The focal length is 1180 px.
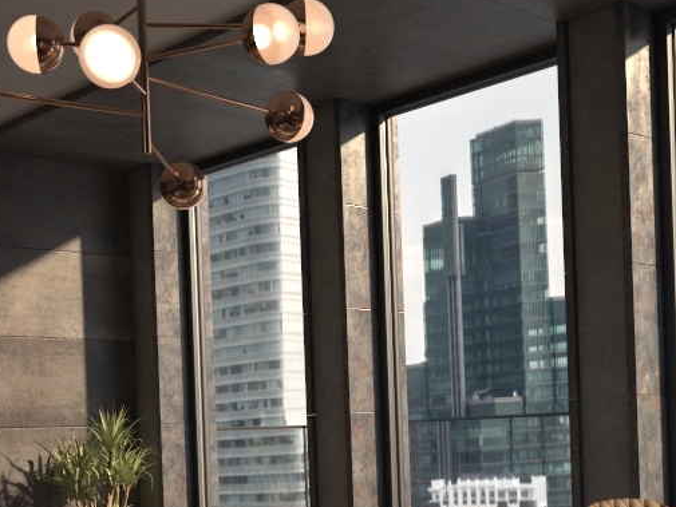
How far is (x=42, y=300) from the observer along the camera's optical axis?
8.02 meters

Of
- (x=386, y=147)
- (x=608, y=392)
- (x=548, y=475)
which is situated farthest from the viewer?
(x=386, y=147)

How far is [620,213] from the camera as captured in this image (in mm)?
5561

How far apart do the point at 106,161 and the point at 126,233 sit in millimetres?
548

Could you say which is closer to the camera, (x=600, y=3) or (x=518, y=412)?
(x=600, y=3)

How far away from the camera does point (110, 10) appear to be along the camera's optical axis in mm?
5705

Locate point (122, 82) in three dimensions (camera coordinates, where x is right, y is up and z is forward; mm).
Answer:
(-667, 520, 3813)

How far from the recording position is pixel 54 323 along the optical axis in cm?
806

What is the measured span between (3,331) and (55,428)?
736 mm

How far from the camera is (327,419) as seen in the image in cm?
692

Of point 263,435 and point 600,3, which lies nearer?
point 600,3

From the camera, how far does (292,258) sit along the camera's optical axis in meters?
7.67

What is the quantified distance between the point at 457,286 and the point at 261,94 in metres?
1.55

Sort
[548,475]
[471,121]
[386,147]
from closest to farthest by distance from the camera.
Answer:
1. [548,475]
2. [471,121]
3. [386,147]

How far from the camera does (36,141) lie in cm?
773

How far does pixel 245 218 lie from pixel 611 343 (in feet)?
10.6

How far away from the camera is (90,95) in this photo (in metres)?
6.82

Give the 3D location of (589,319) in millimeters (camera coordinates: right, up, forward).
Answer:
(1195, -310, 5624)

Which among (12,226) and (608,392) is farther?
(12,226)

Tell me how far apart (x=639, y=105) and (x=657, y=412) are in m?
1.42

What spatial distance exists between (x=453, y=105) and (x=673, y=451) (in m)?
2.36

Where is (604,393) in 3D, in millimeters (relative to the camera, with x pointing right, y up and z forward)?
(1254, -655, 5517)

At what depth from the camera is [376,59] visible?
20.9ft
